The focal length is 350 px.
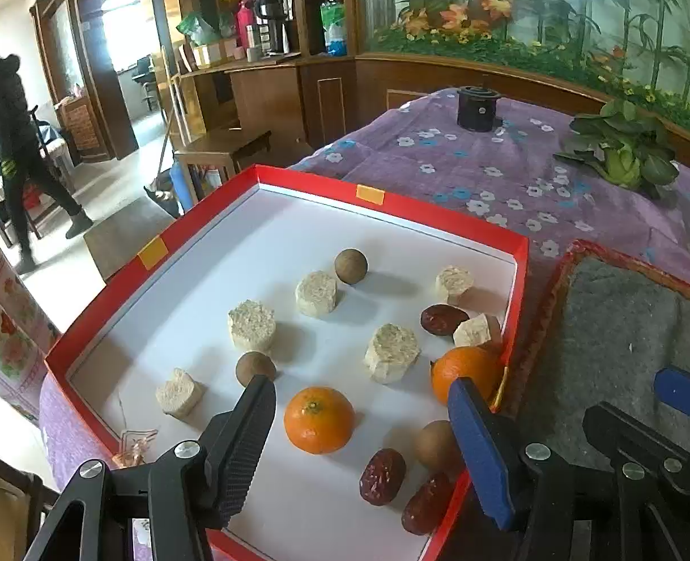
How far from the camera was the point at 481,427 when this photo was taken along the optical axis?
83 mm

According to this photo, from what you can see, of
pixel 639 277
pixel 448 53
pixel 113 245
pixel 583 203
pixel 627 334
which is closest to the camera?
pixel 627 334

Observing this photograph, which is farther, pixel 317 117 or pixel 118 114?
pixel 118 114

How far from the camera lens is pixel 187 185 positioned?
4.942ft

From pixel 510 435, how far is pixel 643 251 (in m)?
0.311

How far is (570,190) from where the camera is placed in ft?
1.105

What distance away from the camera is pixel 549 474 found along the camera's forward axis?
0.061 m

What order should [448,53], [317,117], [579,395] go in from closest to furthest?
[579,395] → [448,53] → [317,117]

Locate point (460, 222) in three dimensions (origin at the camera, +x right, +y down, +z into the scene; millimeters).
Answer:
(90, -46, 260)

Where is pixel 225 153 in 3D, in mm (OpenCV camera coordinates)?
(-452, -481, 1209)

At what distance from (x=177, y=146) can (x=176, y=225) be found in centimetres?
206.2

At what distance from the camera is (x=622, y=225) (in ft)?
0.901

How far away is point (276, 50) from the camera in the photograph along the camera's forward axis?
1.437 meters

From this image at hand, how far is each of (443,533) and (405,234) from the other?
216mm

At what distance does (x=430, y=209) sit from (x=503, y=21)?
1.234 metres

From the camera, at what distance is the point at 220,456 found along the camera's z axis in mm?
72

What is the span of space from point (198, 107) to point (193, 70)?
260mm

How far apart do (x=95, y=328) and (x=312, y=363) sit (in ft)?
0.550

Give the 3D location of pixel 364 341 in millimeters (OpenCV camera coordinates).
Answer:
(11, 36, 204)

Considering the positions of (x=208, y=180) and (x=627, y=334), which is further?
(x=208, y=180)

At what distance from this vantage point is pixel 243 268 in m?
0.255

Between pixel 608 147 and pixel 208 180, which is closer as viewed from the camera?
pixel 608 147

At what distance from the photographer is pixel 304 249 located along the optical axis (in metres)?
0.268
